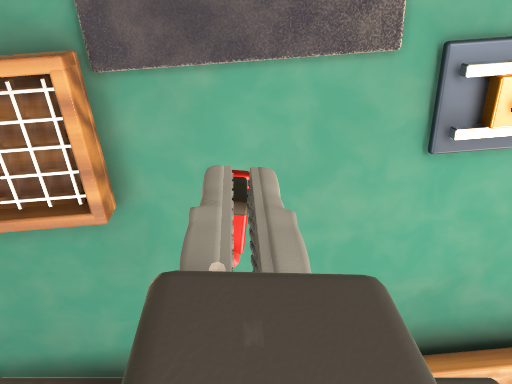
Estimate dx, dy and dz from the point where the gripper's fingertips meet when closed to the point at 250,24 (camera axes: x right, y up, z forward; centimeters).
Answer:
(0.2, 14.0, 16.2)

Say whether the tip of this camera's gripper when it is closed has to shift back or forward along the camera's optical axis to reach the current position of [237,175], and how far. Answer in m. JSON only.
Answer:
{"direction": "forward", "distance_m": 0.023}

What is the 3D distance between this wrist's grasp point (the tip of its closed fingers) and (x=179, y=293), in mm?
124

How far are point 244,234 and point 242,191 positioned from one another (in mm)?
44

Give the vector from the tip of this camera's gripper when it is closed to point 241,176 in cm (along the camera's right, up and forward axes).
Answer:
(0.0, 0.4, 2.3)

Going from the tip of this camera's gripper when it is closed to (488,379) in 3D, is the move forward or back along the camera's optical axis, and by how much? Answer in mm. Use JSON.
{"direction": "back", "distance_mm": 104}

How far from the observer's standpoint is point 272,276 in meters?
0.05

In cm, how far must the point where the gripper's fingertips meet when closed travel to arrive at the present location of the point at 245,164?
23.1

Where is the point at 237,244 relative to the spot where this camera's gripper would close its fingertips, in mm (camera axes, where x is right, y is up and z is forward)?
(-3, -32, 41)

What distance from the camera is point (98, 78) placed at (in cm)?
35.1

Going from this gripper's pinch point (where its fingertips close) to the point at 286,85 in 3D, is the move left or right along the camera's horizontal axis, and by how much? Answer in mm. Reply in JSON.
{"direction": "right", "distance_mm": 36}

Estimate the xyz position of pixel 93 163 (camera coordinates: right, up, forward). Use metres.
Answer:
(-0.151, 0.026, 0.356)

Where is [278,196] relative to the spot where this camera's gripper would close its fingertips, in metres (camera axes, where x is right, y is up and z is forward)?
(0.015, -0.005, -0.025)

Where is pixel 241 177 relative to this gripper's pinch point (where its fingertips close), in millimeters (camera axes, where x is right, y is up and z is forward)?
(0, 3, 15)

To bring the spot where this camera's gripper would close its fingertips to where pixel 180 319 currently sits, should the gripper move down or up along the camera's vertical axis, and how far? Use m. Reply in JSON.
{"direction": "down", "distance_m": 0.018}

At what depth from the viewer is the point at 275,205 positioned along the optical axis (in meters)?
0.13

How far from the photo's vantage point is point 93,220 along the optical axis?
0.38 meters

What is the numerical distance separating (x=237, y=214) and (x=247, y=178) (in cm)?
3.2

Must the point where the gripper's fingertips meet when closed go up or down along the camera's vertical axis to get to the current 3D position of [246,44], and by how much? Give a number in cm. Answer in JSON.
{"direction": "up", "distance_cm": 12.6}
